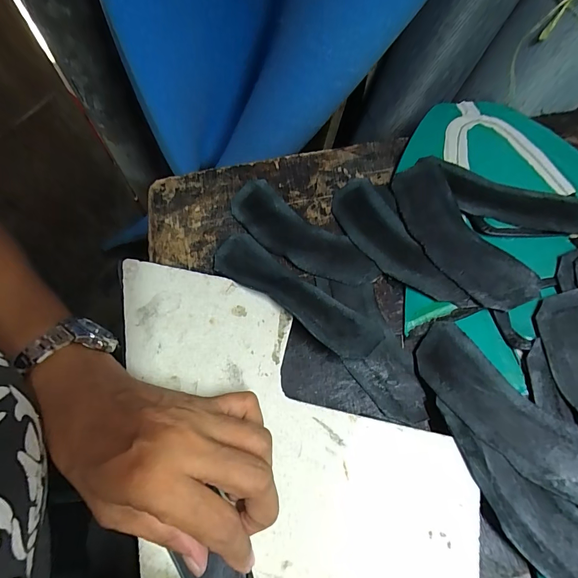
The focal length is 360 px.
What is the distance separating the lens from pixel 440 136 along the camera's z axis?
354 millimetres

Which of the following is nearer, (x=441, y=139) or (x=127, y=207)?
(x=441, y=139)

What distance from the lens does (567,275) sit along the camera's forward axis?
10.73 inches

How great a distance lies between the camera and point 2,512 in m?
0.148

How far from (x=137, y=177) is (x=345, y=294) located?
87.0 cm

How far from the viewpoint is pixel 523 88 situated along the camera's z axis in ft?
1.220

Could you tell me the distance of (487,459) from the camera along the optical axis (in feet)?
0.721

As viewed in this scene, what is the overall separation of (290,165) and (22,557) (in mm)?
337

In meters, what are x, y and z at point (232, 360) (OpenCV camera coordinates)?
(-0.040, 0.051, 0.250)

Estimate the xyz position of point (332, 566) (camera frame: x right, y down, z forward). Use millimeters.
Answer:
(24, 155, 199)

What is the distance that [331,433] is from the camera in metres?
0.229

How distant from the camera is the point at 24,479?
161 mm

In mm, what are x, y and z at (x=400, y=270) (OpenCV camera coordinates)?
(92, -15, 293)

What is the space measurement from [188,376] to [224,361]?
26 millimetres

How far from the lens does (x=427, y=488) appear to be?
0.214 m

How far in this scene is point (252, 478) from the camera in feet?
0.580

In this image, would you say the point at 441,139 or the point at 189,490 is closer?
the point at 189,490

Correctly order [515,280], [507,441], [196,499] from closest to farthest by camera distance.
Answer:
1. [196,499]
2. [507,441]
3. [515,280]

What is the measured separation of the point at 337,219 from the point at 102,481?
0.258 m

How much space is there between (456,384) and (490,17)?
0.378 meters

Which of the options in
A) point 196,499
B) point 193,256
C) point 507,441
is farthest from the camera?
point 193,256

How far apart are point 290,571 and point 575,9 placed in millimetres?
494

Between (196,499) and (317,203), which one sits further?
(317,203)
